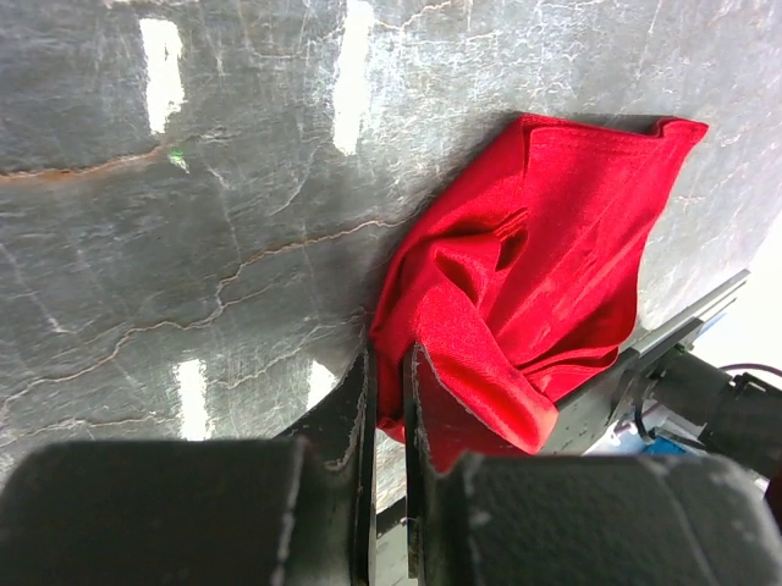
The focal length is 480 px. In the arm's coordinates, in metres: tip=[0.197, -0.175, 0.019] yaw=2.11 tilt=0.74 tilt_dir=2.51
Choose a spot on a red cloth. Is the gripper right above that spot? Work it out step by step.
Red cloth: pixel (511, 280)
Where the gripper would land: (361, 329)
Error right in the image ≈ 0.076 m
Error up in the image ≈ -0.012 m, after correcting for the viewing angle (in raw pixels, the point is above the landing spot)
Image right, in the arm's axes = (cos(yaw), sin(yaw)) = (cos(2.11), sin(2.11)) = (-0.513, 0.858)
Image up, in the arm's axes = (-sin(yaw), cos(yaw)) = (-0.858, -0.513)
Move = error right × image right + error up × image up = 0.076 × (-0.513, 0.858) + (-0.012) × (-0.858, -0.513) = (-0.029, 0.071) m
Target = tip + move = (0.197, -0.175) + (-0.029, 0.071) = (0.168, -0.104) m
Distance to move = √((-0.029)² + 0.071²) = 0.077 m
Lined up (within 0.02 m)? 0.077 ≥ 0.02, so no
